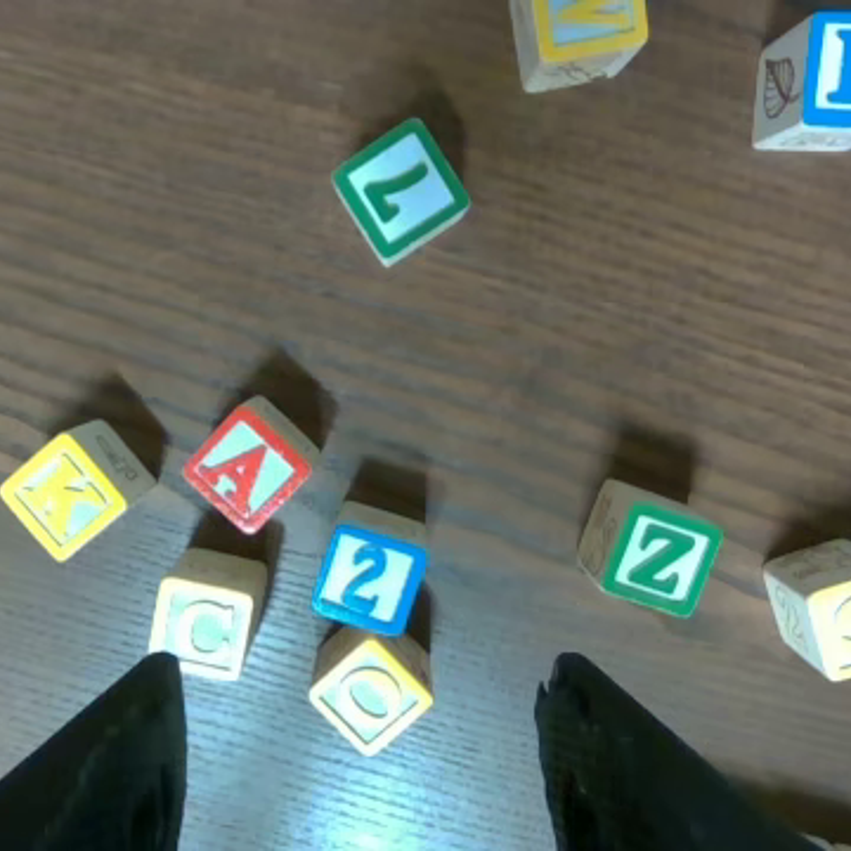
Determine the distance from the yellow-faced cube at pixel (840,592) to the wooden cube at pixel (211,594). (Unit: cm) Round it. Around 19 centimeters
Measured side to side, is the wooden cube at pixel (211,594) larger than 7 centimeters? True or false? False
please estimate depth for the wooden cube at pixel (211,594)
(Unit: cm) Round it. Around 24 centimeters
What's the distance to the block at pixel (840,69) from the camera position? (Unit: cm) Round it. Around 21 centimeters
From where this photo was taken, how far away is the yellow-faced cube at pixel (840,592)? (Unit: cm) Round it. Around 23 centimeters
